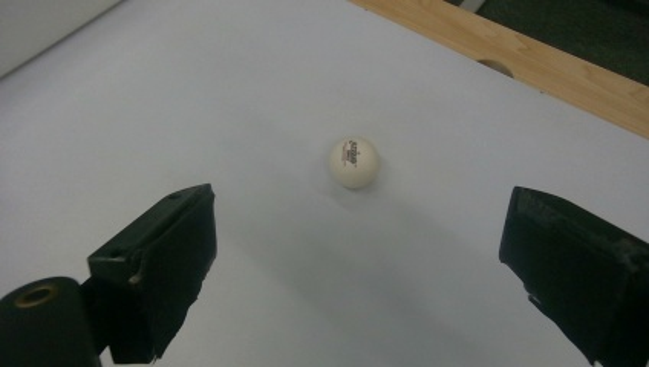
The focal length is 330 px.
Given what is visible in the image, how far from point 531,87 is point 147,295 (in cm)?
37.8

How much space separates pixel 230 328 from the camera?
224mm

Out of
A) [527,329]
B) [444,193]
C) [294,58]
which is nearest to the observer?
[527,329]

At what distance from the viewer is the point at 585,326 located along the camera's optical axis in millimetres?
67

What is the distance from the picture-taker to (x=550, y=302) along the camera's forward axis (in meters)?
0.07

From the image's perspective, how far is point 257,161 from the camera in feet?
0.92

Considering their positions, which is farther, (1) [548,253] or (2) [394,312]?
(2) [394,312]

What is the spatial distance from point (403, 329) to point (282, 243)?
0.10 metres

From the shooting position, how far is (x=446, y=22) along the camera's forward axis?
1.299 feet

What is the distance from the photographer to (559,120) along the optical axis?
312mm

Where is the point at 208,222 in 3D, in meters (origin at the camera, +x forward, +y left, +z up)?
(0.083, 0.029, -0.010)

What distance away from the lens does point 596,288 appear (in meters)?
0.06

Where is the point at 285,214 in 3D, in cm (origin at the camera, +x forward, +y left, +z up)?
(26.1, 3.0, -2.5)

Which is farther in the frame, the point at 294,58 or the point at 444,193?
the point at 294,58

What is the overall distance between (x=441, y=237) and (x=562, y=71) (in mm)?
266

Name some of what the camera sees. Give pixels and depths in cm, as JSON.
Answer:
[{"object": "ball", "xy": [354, 162], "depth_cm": 24.1}]

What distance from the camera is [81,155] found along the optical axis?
0.28 metres

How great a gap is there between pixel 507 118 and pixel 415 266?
174mm
